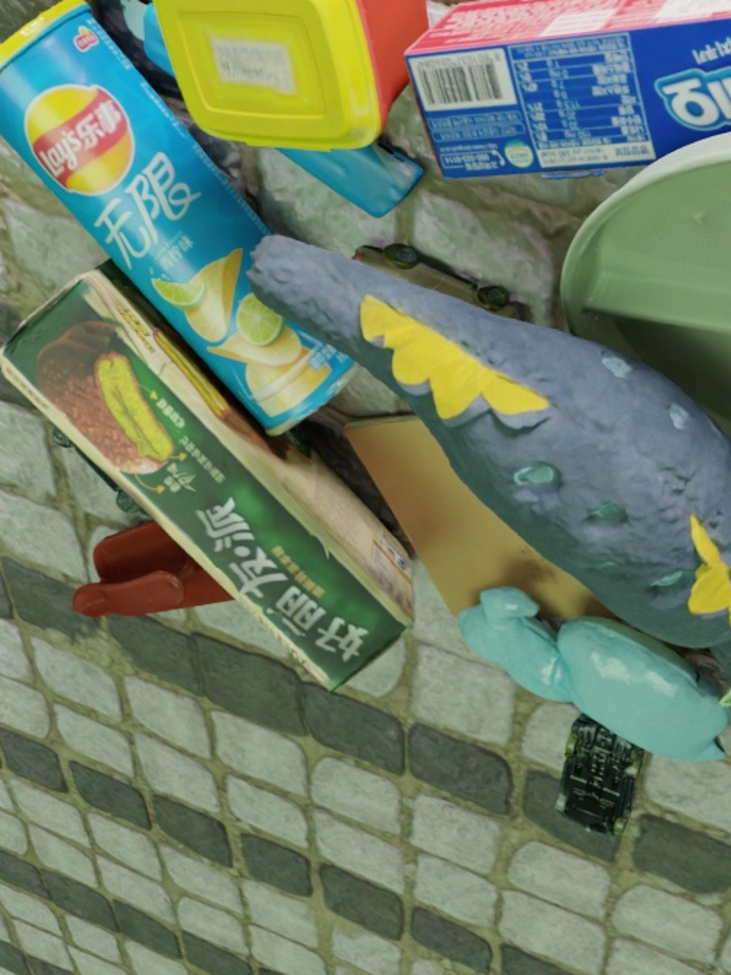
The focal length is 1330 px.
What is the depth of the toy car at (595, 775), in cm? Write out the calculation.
Edges: (611, 731), (586, 828)
True span parallel to the image plane ≈ 6.3 cm
Span in pixels = sqrt((611 - 586)^2 + (828 - 731)^2) = 100 px
Depth = focal length * true span / span in pixels = 1330 * 6.3 / 100 = 83.8 cm
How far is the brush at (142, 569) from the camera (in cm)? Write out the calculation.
Edges: (73, 608), (221, 586)
True span parallel to the image plane ≈ 9.3 cm
Span in pixels = sqrt((221 - 73)^2 + (608 - 586)^2) = 150 px
Depth = focal length * true span / span in pixels = 1330 * 9.3 / 150 = 82.5 cm
